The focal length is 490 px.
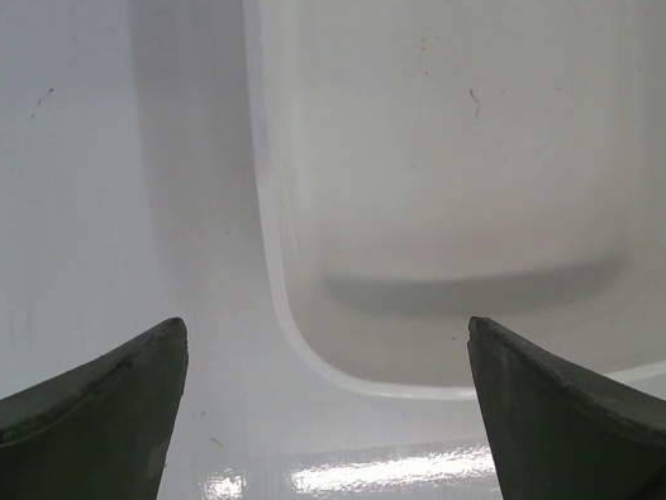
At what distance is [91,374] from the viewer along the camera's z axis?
99mm

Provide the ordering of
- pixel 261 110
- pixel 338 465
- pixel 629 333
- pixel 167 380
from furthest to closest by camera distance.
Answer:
pixel 338 465 → pixel 629 333 → pixel 261 110 → pixel 167 380

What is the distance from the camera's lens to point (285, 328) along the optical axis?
0.25 meters

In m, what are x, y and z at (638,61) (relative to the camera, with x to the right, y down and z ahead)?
(0.206, -0.127, 0.334)

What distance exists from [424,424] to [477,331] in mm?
221

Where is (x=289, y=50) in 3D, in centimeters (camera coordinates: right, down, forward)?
(-2.8, -12.7, 31.8)

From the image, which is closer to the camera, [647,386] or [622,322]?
[622,322]

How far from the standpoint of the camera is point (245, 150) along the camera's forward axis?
12.66 inches

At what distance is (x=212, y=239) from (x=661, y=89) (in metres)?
0.31

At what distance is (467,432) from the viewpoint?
0.34 meters

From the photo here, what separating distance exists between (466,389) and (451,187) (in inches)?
5.39

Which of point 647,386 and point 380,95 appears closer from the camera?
point 380,95

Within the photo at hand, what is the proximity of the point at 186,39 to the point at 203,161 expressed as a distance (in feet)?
0.25

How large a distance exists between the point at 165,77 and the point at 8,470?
29.4cm

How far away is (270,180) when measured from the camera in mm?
245

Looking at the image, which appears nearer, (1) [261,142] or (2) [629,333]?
(1) [261,142]

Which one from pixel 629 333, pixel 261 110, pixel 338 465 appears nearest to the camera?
pixel 261 110

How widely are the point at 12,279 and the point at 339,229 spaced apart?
214mm

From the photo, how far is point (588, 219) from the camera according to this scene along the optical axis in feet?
1.11

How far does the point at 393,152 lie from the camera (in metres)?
0.33

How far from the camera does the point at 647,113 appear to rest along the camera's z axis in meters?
0.33

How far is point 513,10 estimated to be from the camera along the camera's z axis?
0.33 meters

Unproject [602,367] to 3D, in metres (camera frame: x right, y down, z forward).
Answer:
(0.149, 0.065, 0.268)
